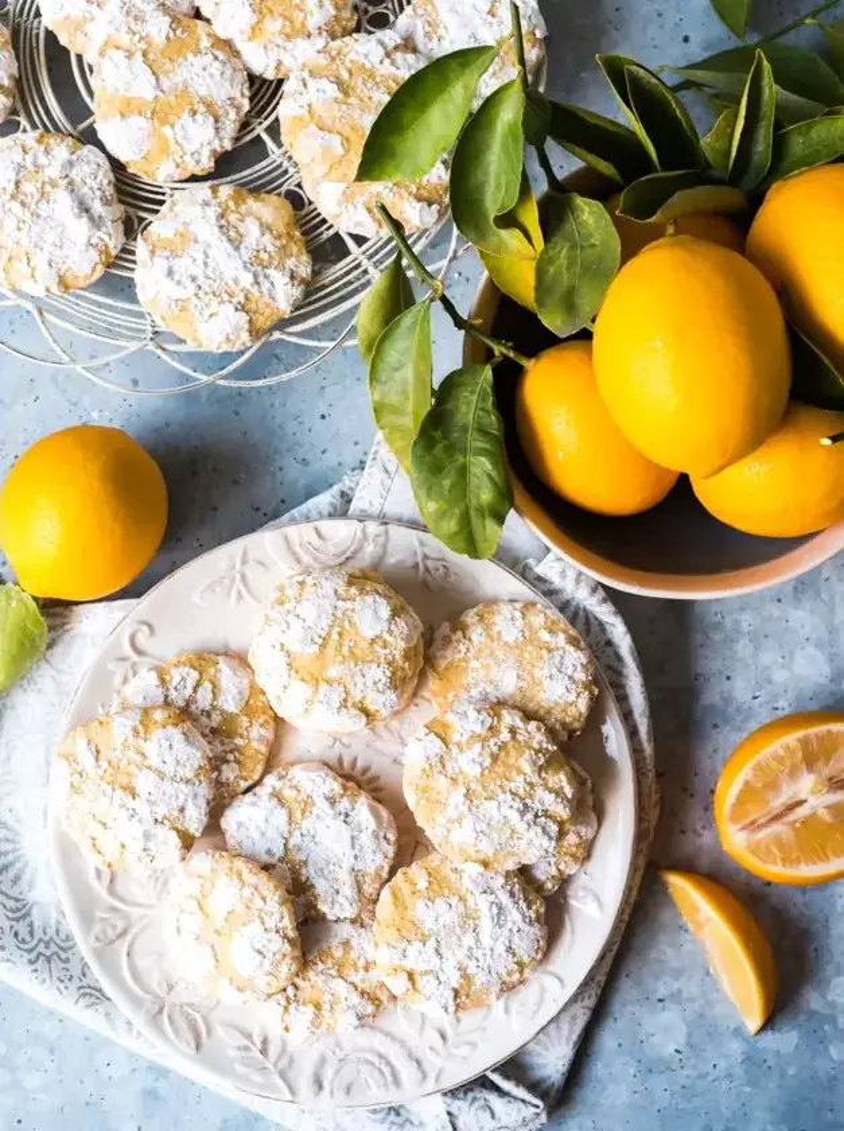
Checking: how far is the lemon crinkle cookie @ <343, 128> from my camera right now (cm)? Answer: 64.3 centimetres
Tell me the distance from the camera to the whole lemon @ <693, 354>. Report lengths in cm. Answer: 48.3 centimetres
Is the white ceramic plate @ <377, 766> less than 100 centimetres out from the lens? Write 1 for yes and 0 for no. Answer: 1
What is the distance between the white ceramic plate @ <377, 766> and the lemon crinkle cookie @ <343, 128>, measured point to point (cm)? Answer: 23.3 centimetres
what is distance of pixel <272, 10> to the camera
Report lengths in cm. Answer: 64.4 centimetres
